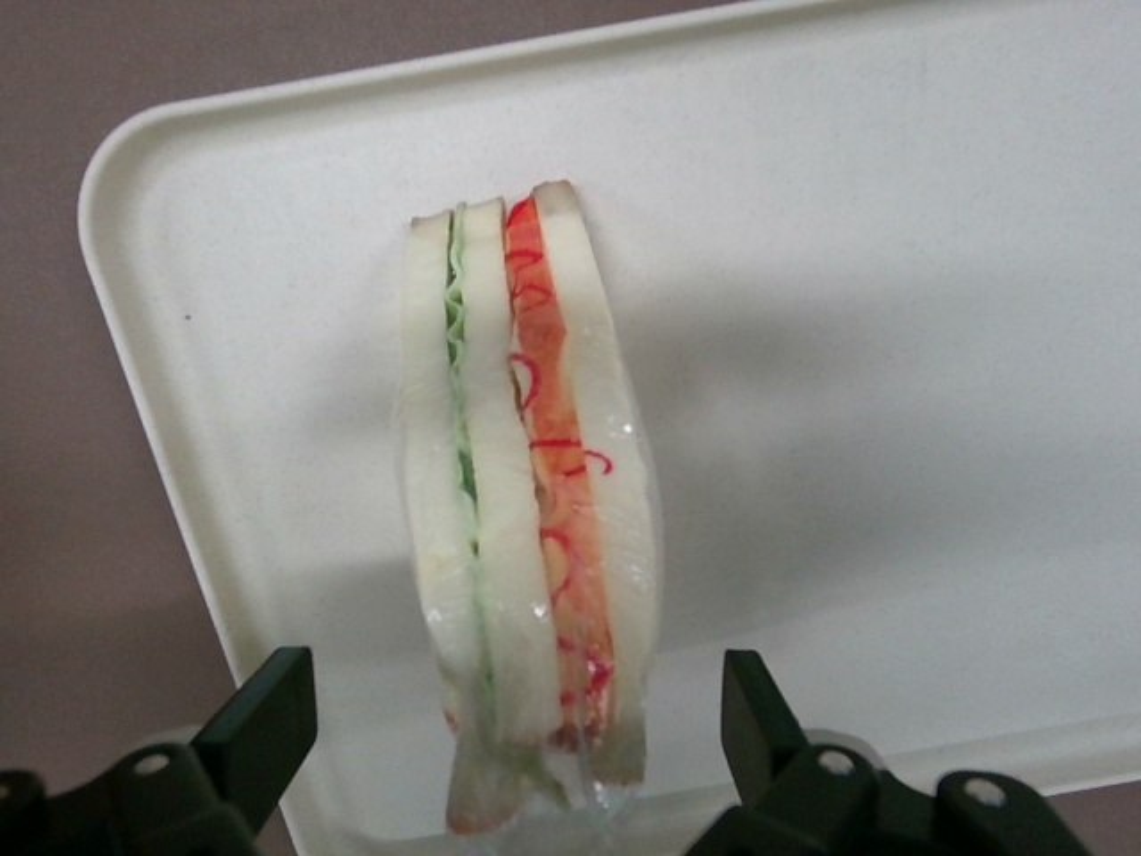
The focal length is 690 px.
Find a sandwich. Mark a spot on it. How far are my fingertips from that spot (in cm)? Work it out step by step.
Where the fingertips would meet: at (524, 658), depth ≈ 16.3 cm
Sandwich: at (526, 502), depth ≈ 13.8 cm
Forward = object depth − fingertip depth = 13.8 − 16.3 = -2.5 cm
Right of the fingertips ≈ 0.2 cm
Down from the fingertips ≈ -4.0 cm
Straight-line distance = √(forward² + right² + down²) = √((-2.5)² + 0.2² + (-4.0)²) = 4.7 cm
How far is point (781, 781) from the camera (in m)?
0.101
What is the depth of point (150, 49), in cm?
18.1
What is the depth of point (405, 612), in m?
0.227
